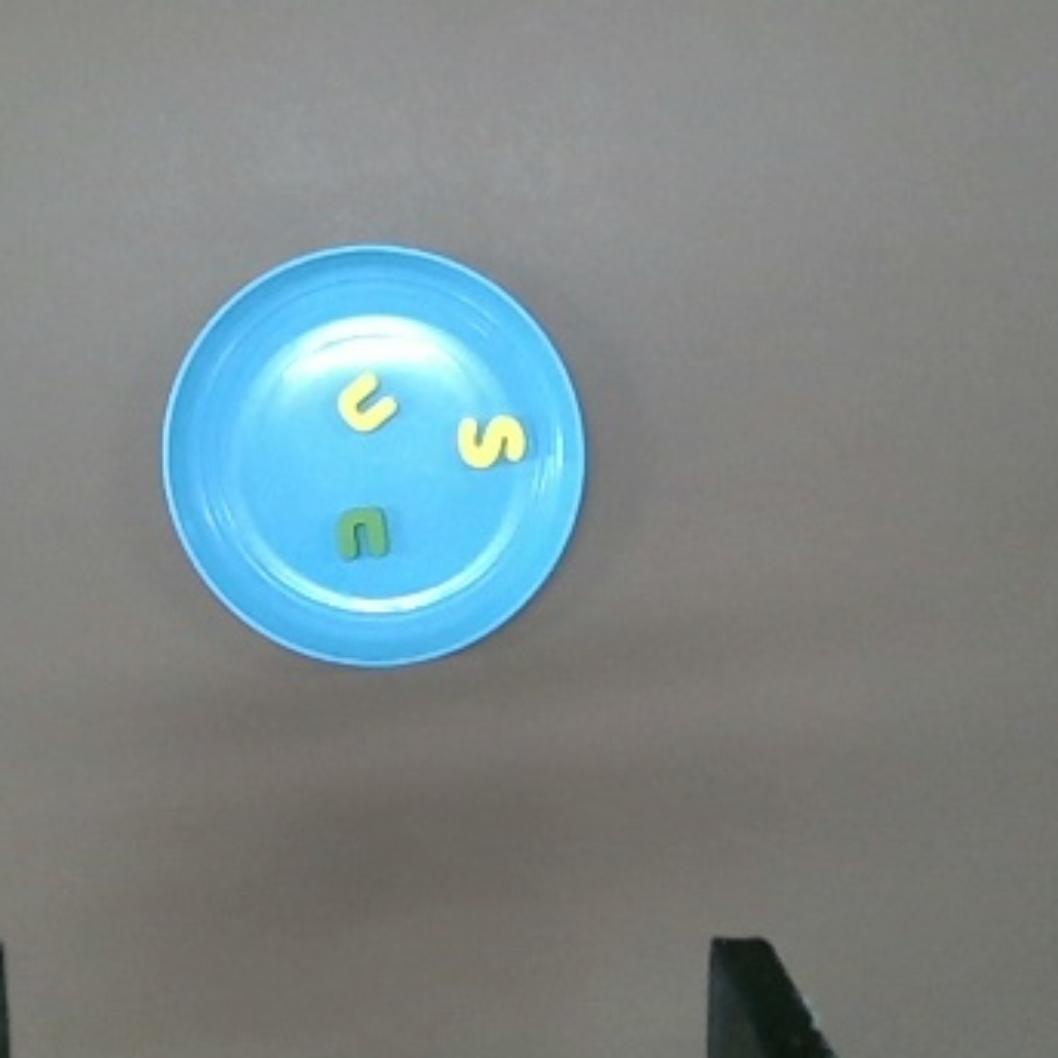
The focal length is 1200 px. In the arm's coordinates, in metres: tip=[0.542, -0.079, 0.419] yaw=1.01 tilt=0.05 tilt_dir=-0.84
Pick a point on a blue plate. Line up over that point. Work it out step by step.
Blue plate: at (376, 425)
Spot straight below the gripper: (428, 527)
Error right in the picture ≈ -0.023 m
Error up in the picture ≈ 0.050 m
Picture right, in the arm's axes = (cos(yaw), sin(yaw)) = (cos(1.01), sin(1.01)) = (0.532, 0.847)
Picture up, in the arm's axes = (-sin(yaw), cos(yaw)) = (-0.847, 0.532)
Move = error right × picture right + error up × picture up = -0.023 × (0.532, 0.847) + 0.050 × (-0.847, 0.532) = (-0.055, 0.007) m
Target = tip + move = (0.542, -0.079) + (-0.055, 0.007) = (0.487, -0.072) m
Length of the move = √((-0.055)² + 0.007²) = 0.055 m
Lined up before moving (within 0.02 m)? 0.055 ≥ 0.02, so no
